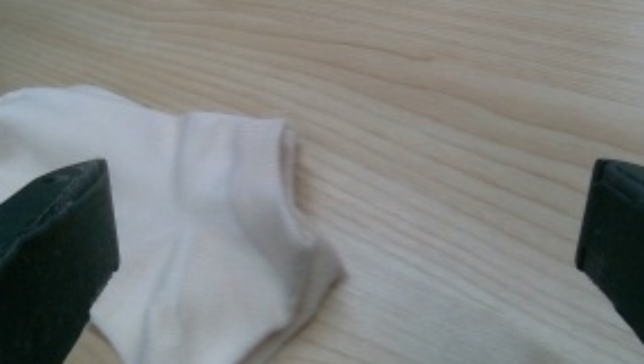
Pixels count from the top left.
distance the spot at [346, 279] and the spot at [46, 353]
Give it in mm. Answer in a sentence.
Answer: Between the spot at [346, 279] and the spot at [46, 353], the distance is 98 mm.
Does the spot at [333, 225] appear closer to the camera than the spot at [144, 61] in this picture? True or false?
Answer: True
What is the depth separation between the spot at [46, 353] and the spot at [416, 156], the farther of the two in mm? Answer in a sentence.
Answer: Along the depth axis, the spot at [416, 156] lies beyond the spot at [46, 353] by 105 mm.
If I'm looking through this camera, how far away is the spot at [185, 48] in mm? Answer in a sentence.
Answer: Seen from the camera, the spot at [185, 48] lies at a depth of 243 mm.
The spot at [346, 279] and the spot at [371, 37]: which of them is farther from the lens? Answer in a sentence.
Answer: Of the spot at [346, 279] and the spot at [371, 37], the one farther from the camera is the spot at [371, 37].
